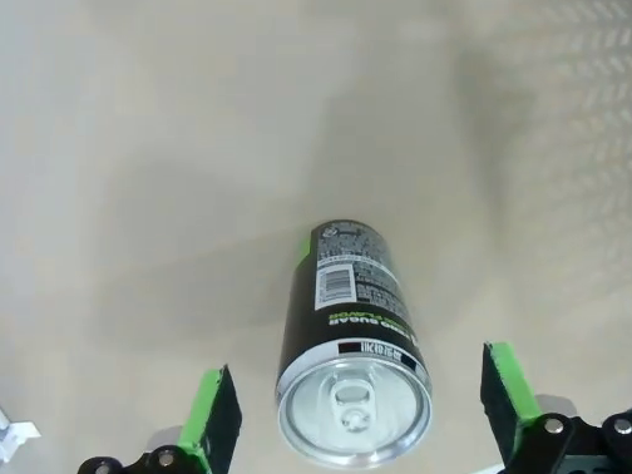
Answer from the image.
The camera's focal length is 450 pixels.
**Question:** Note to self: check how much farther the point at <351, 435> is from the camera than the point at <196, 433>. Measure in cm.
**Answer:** 3.5 cm.

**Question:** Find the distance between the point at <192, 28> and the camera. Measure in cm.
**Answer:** 22.9 cm.

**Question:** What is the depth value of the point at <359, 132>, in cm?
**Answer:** 24.9 cm.

